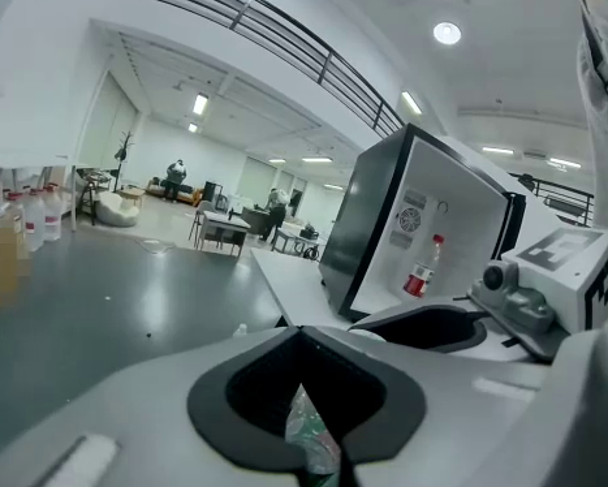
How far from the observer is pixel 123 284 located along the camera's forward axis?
1.214 m

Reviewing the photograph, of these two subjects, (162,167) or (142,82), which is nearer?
(142,82)

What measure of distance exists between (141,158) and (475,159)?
901.5cm

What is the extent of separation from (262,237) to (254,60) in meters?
4.269

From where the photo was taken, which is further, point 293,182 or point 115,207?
point 293,182

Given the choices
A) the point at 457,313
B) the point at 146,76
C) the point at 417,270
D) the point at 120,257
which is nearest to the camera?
the point at 457,313

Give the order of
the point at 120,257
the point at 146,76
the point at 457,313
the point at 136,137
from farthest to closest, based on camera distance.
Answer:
the point at 136,137, the point at 146,76, the point at 120,257, the point at 457,313

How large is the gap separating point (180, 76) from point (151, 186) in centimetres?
442.9

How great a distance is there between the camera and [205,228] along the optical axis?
2.439m

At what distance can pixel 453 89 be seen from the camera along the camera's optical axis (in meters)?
4.052

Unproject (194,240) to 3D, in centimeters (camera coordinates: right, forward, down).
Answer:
(-205.2, 339.3, -4.1)

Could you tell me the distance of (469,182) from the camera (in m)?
0.444

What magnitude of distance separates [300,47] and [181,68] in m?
1.983

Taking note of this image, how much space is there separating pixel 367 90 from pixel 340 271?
4286mm

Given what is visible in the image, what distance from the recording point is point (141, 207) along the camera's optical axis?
4013mm

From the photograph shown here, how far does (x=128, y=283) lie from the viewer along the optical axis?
1.258m

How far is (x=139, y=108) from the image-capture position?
3.798 m

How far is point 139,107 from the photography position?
3727 mm

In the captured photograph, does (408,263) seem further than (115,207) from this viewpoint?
No

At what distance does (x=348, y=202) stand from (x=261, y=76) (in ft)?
8.139

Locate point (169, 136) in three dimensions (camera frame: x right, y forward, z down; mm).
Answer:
(-4324, 5013, -3422)

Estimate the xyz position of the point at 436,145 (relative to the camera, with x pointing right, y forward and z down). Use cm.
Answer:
(31.2, 37.6, -22.4)

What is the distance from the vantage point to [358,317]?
17.63 inches
